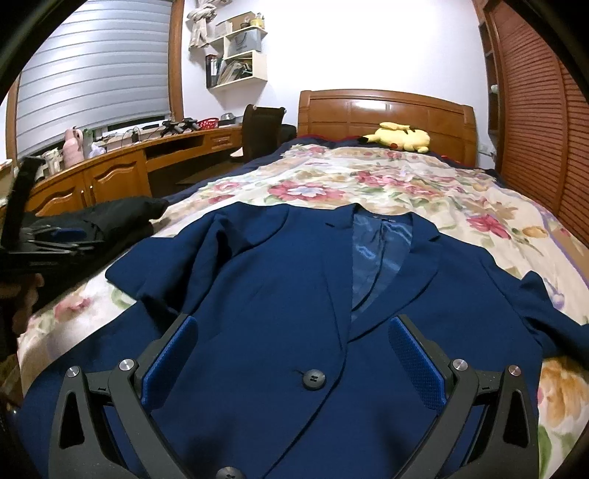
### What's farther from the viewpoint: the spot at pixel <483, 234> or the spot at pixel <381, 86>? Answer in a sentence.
Given the spot at pixel <483, 234> and the spot at pixel <381, 86>, the farther one from the lens is the spot at pixel <381, 86>.

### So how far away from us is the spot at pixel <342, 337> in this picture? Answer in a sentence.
From the lens, the spot at pixel <342, 337> is about 7.6 in away.

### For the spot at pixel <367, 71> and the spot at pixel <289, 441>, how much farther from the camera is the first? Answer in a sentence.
The spot at pixel <367, 71> is more remote from the camera than the spot at pixel <289, 441> by 46.0 in.

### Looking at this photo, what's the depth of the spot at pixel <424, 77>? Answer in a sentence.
The spot at pixel <424, 77> lies at roughly 43.9 in from the camera.

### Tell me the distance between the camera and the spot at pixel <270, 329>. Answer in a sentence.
The spot at pixel <270, 329> has a depth from the camera of 8.2 in.

